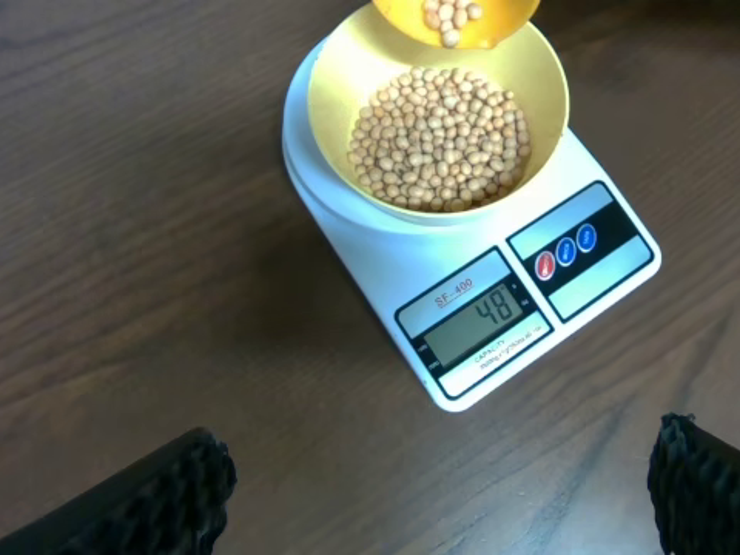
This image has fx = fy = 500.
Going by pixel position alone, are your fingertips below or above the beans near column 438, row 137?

Below

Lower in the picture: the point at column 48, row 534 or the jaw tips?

The point at column 48, row 534

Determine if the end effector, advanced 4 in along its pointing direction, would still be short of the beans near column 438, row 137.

Yes

